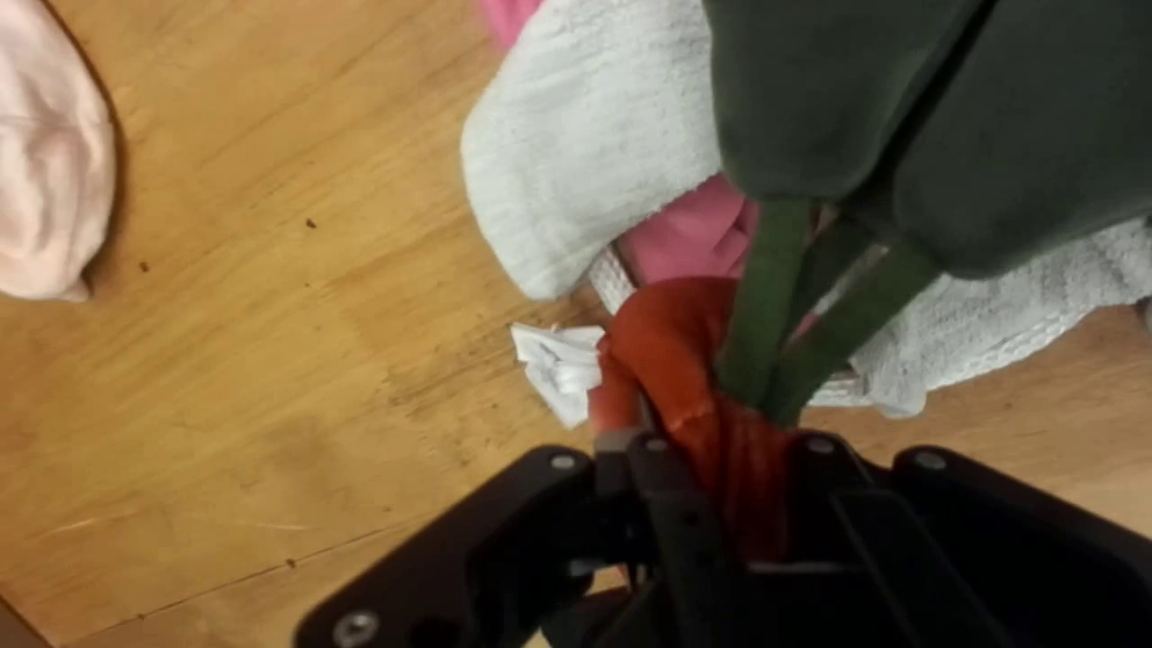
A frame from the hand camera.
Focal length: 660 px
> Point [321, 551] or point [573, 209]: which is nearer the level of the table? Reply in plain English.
It's point [321, 551].
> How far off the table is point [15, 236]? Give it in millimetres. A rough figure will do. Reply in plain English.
Its height is 27 millimeters.
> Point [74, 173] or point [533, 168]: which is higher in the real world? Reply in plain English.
It's point [533, 168].
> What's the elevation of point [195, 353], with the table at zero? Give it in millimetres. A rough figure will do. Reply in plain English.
It's 0 millimeters up.
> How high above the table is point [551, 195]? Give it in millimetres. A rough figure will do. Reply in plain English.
Its height is 40 millimeters.
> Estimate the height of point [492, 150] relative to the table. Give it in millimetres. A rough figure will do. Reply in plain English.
Its height is 42 millimeters.
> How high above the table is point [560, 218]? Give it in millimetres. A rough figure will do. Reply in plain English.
It's 39 millimeters up.
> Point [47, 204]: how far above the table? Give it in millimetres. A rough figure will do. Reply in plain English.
Its height is 27 millimeters.
